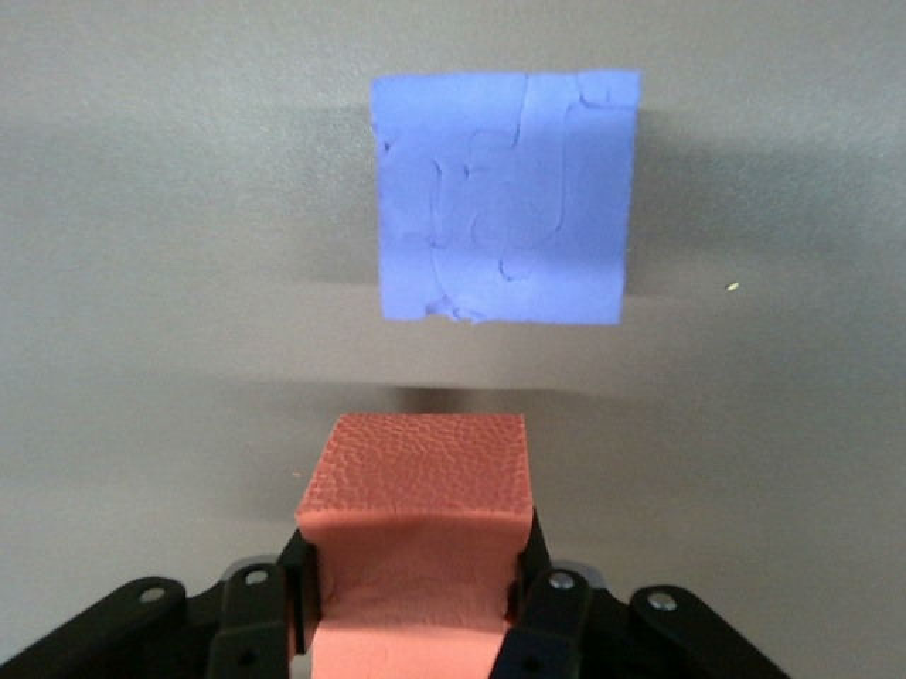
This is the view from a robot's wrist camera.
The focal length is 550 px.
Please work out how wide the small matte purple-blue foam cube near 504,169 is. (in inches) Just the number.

2.3

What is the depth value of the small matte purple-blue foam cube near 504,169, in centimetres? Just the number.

12.6

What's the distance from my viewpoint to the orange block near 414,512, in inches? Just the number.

5.1

